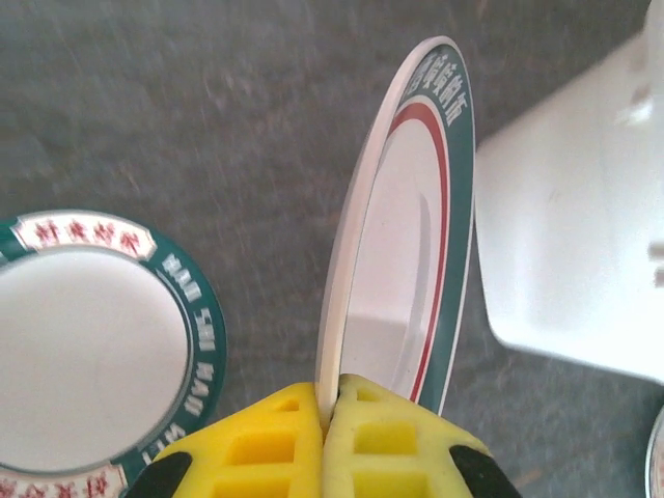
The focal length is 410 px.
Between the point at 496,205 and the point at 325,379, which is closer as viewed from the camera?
the point at 325,379

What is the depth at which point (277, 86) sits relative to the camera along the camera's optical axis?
0.316 m

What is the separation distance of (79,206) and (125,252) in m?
0.044

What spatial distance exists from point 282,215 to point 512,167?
6.94 inches

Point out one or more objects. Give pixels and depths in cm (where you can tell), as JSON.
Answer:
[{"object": "table", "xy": [206, 105], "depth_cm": 29.7}, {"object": "bin", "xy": [581, 208], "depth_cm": 24.2}, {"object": "teal-rimmed plate", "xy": [399, 259]}]

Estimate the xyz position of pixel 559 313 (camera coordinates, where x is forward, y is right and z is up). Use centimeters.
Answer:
(26.5, 15.2, -4.2)

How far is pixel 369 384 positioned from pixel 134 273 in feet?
0.724

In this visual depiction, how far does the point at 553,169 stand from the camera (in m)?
0.265

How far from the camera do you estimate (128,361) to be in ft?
0.842

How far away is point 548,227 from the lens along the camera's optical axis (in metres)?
0.270

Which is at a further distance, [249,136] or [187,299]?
[249,136]

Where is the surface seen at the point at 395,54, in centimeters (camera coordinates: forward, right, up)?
(35.2, 6.0, 16.9)

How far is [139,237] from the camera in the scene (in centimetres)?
25.9

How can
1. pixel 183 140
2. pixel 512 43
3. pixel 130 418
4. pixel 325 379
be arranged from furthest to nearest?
pixel 512 43 → pixel 183 140 → pixel 130 418 → pixel 325 379

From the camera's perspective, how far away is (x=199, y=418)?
0.255 meters

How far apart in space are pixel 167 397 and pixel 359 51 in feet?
0.993

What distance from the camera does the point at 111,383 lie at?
0.829ft

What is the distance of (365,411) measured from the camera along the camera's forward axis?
0.074 m
